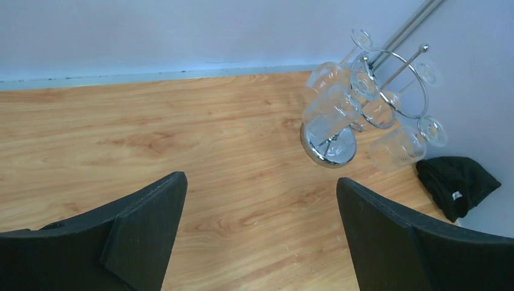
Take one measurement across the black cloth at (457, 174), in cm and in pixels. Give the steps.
Actual span ≈ 14.2 cm
Edges: (433, 196), (474, 160)
Span in pixels = √((474 - 433)² + (196 - 160)²) = 55 px
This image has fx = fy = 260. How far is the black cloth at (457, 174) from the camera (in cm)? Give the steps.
Distance from the camera = focal length × actual span / span in pixels = 260 × 14.2 / 55 = 67.1 cm
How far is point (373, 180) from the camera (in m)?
0.640
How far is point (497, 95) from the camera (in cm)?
61.0
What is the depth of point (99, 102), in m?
0.508
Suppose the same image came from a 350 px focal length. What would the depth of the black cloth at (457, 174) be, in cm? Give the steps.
Distance from the camera = focal length × actual span / span in pixels = 350 × 14.2 / 55 = 90.4 cm
